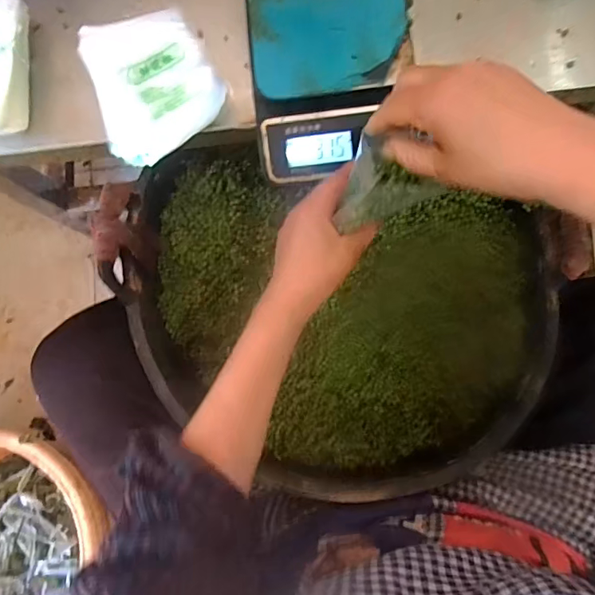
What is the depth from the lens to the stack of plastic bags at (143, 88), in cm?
48.5
